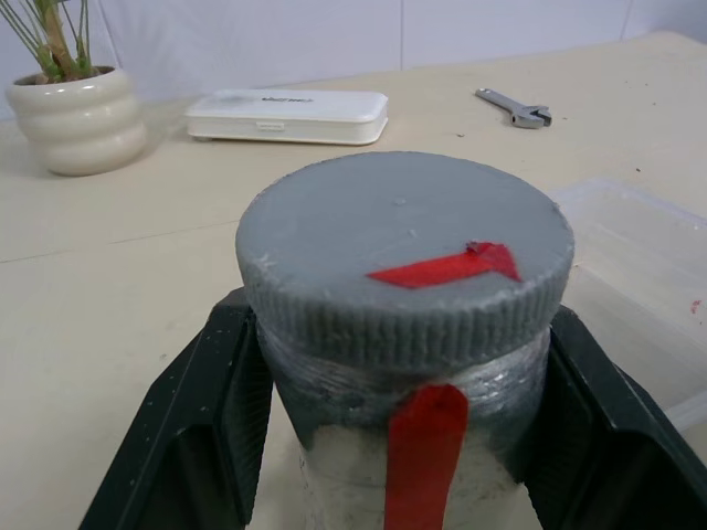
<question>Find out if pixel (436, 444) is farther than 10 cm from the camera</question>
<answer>No</answer>
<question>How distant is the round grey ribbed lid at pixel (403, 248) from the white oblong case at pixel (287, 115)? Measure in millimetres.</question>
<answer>362 mm</answer>
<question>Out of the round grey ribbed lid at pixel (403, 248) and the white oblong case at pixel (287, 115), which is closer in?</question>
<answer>The round grey ribbed lid</answer>
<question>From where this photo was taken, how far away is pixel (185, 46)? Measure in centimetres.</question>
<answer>51.9 cm</answer>
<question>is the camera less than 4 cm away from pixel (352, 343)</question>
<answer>No</answer>
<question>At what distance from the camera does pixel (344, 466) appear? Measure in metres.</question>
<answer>0.067 m</answer>
